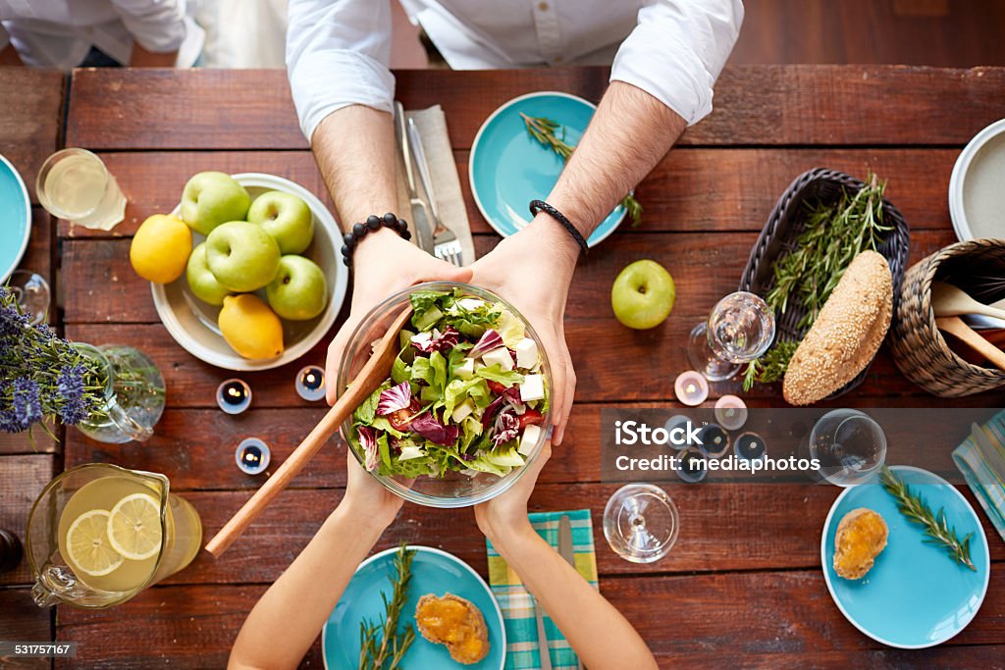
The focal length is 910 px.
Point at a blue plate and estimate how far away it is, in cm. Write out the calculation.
Pixel: (911, 568)
Edges: (901, 465), (919, 647)
Apparent size = sqrt((919 - 901)**2 + (647 - 465)**2) = 183 px
True size ~ 22.6 cm
Distance from the camera = focal length * true size / apparent size = 910 * 22.6 / 183 = 112.4 cm
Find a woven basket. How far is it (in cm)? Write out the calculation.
Pixel: (796, 224)
Edges: (776, 331), (854, 178)
Apparent size = sqrt((854 - 776)**2 + (331 - 178)**2) = 172 px
True size ~ 21.6 cm
Distance from the camera = focal length * true size / apparent size = 910 * 21.6 / 172 = 114.3 cm
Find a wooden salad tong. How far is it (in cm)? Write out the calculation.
Pixel: (315, 437)
Edges: (214, 555), (411, 310)
Apparent size = sqrt((411 - 214)**2 + (555 - 310)**2) = 314 px
True size ~ 29.5 cm
Distance from the camera = focal length * true size / apparent size = 910 * 29.5 / 314 = 85.5 cm
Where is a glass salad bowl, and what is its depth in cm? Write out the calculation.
Pixel: (450, 395)
Edges: (438, 506), (462, 283)
Apparent size = sqrt((462 - 438)**2 + (506 - 283)**2) = 224 px
True size ~ 21.8 cm
Distance from the camera = focal length * true size / apparent size = 910 * 21.8 / 224 = 88.6 cm
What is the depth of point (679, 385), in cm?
116.0
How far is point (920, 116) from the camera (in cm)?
122.9
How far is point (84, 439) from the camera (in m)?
1.137
